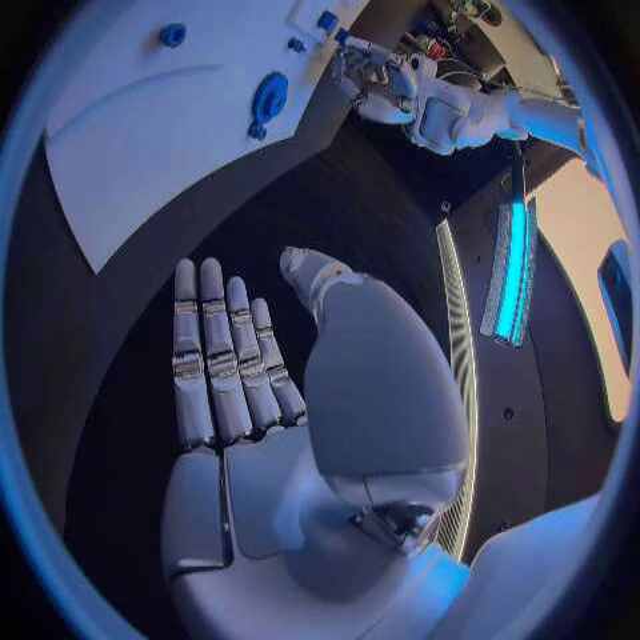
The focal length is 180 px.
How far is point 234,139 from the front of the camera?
176mm

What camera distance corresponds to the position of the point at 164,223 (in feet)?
0.53

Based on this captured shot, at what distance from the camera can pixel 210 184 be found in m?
0.20

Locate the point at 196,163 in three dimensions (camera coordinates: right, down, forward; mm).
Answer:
(-134, -143, 148)

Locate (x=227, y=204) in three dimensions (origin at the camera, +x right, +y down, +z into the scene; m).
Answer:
(-0.166, -0.175, 0.290)

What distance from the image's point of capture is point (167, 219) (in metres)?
0.16

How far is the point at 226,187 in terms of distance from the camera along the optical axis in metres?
0.25

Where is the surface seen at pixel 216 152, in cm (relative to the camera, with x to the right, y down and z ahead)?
(-12.2, -16.6, 16.6)

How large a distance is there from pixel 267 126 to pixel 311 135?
0.894ft

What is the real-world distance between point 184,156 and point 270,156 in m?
0.24

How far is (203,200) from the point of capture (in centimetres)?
21.2

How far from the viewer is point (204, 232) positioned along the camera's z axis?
272 millimetres

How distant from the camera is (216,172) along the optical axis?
7.91 inches

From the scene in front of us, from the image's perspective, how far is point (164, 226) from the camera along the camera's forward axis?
0.16 m
